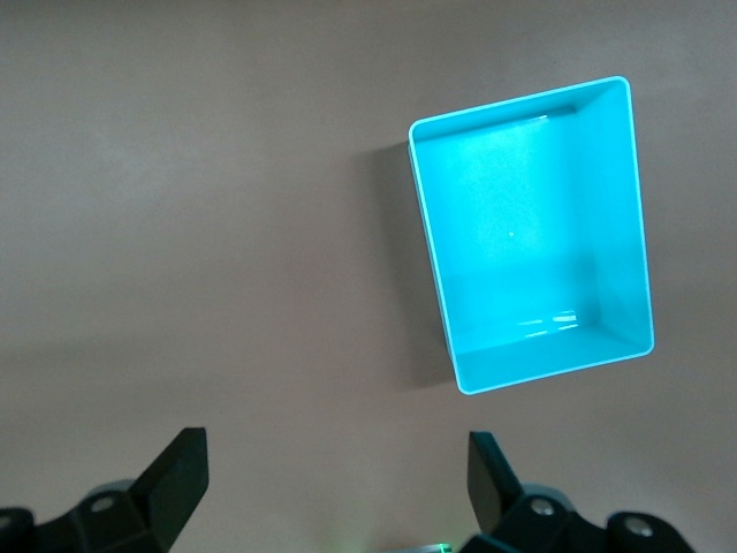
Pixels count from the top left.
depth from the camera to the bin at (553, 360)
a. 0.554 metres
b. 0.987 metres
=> a.
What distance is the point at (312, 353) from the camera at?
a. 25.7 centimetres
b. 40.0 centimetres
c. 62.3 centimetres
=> c.
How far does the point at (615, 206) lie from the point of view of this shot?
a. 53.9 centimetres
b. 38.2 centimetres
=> a.
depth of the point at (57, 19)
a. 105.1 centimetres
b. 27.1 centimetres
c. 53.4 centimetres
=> c.
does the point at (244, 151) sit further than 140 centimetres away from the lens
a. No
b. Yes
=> a.
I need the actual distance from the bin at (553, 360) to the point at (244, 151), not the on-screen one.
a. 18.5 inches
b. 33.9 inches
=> a.
